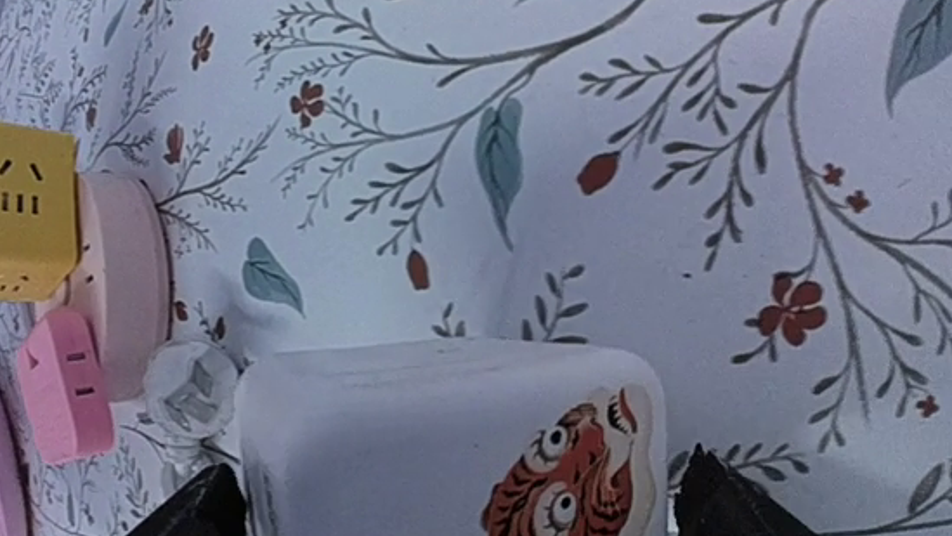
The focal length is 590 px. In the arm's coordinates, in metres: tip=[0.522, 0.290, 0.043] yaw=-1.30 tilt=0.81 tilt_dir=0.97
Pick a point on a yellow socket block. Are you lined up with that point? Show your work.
Yellow socket block: pixel (2, 203)
Going straight down, the gripper lands at: (461, 499)
Offset right in the picture ≈ -0.180 m
Offset up in the picture ≈ 0.066 m
Picture right, in the arm's axes = (cos(yaw), sin(yaw)) = (cos(-1.30), sin(-1.30)) = (0.267, -0.964)
Picture up, in the arm's axes = (-sin(yaw), cos(yaw)) = (0.964, 0.267)
Move = offset right × picture right + offset up × picture up = -0.180 × (0.267, -0.964) + 0.066 × (0.964, 0.267) = (0.016, 0.191) m
New position = tip + move = (0.522, 0.290) + (0.016, 0.191) = (0.538, 0.481) m
Distance to move = √(0.016² + 0.191²) = 0.192 m
Lined up (within 0.02 m)? 0.192 ≥ 0.02, so no
